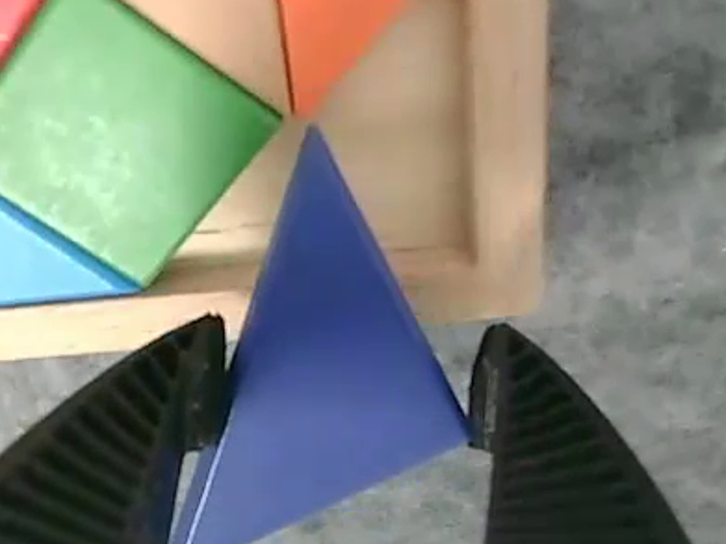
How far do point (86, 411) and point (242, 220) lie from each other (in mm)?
49

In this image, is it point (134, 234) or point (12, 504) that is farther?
point (134, 234)

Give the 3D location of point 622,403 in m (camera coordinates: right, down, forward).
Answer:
(0.048, 0.024, 0.166)

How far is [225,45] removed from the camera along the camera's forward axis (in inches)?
4.65

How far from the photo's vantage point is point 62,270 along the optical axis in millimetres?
135

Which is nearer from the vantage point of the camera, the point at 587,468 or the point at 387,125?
the point at 587,468

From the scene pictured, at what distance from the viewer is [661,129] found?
0.138m

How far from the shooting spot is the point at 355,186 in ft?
0.459

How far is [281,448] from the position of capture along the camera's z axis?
0.421 ft

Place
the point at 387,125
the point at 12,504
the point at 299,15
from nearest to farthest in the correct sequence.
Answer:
1. the point at 12,504
2. the point at 299,15
3. the point at 387,125

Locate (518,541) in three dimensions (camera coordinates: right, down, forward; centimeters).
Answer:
(1.5, 2.7, 9.0)

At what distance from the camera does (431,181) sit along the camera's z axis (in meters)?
0.140

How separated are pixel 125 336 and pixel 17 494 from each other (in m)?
0.058

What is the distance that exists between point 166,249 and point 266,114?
0.029 meters

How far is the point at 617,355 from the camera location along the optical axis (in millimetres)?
160

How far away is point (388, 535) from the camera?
18.2 centimetres

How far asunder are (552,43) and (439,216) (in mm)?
33

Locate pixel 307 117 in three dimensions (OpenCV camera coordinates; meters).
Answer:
(-0.009, -0.025, 0.133)

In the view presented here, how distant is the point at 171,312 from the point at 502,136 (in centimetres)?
6.1

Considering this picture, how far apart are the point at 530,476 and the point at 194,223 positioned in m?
0.064

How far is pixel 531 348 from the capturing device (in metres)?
0.124

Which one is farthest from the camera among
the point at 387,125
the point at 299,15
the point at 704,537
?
the point at 704,537

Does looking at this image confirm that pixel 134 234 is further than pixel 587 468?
Yes
